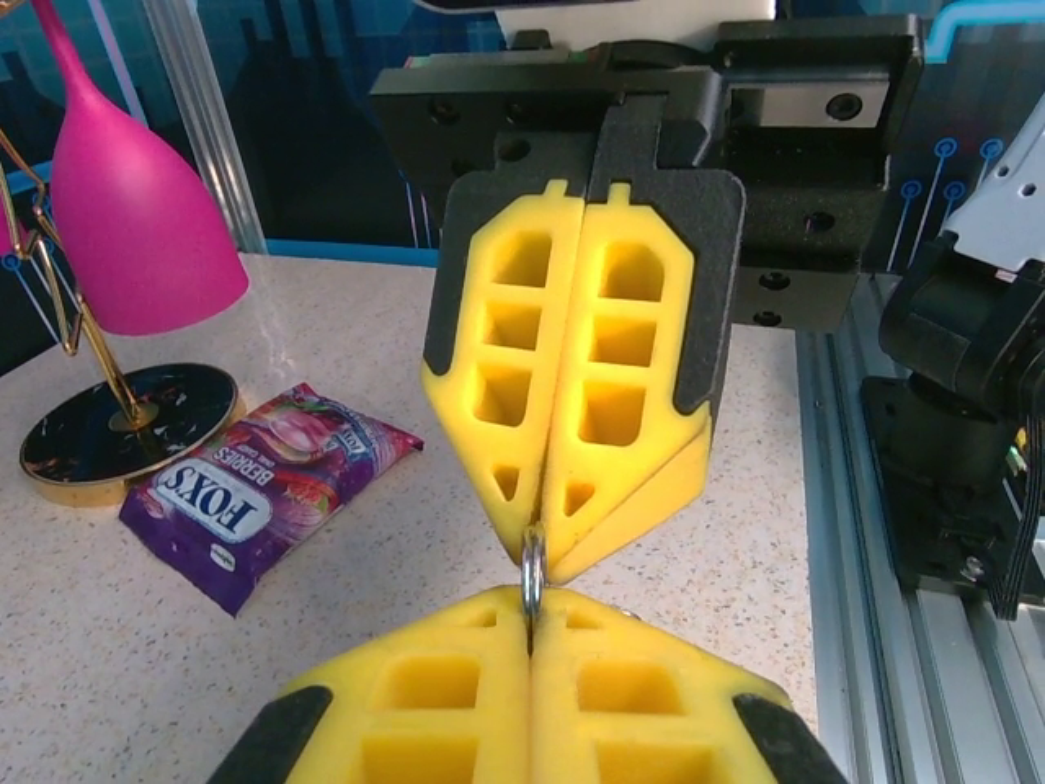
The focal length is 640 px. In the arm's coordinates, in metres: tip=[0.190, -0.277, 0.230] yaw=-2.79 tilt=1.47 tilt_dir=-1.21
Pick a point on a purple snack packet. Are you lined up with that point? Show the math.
Purple snack packet: pixel (270, 490)
Where the gripper would land, going straight down: below the image
Error right in the image ≈ -0.176 m
Error up in the image ≈ 0.236 m
Image right, in the arm's axes = (cos(yaw), sin(yaw)) = (cos(-2.79), sin(-2.79)) = (-0.939, -0.344)
Image up, in the arm's axes = (-sin(yaw), cos(yaw)) = (0.344, -0.939)
Move = error right × image right + error up × image up = -0.176 × (-0.939, -0.344) + 0.236 × (0.344, -0.939) = (0.246, -0.161) m
Target = tip + move = (0.190, -0.277) + (0.246, -0.161) = (0.436, -0.438) m
Distance to move = √(0.246² + (-0.161)²) = 0.294 m
Lined up (within 0.02 m)? 0.294 ≥ 0.02, so no
